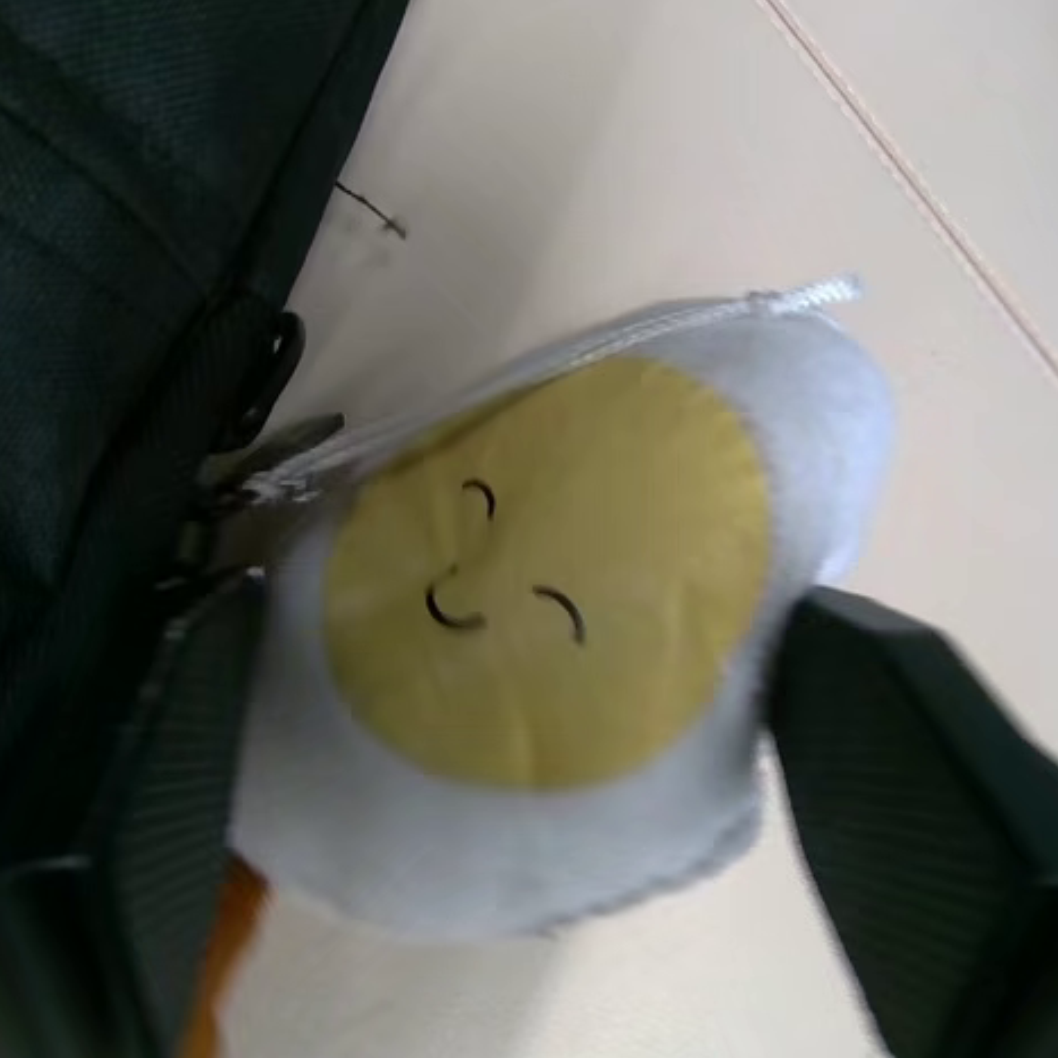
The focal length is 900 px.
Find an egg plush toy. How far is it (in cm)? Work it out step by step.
Position in the image: (526, 617)
Opposite edges: (309, 510), (763, 674)
Apparent size = √((763 - 309)² + (674 - 510)²) = 483 px
Actual size ≈ 5.2 cm
Depth = focal length × actual size / apparent size = 900 × 5.2 / 483 = 9.7 cm
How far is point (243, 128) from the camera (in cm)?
9.9
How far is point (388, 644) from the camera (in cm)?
9.3
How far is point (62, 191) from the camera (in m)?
0.083
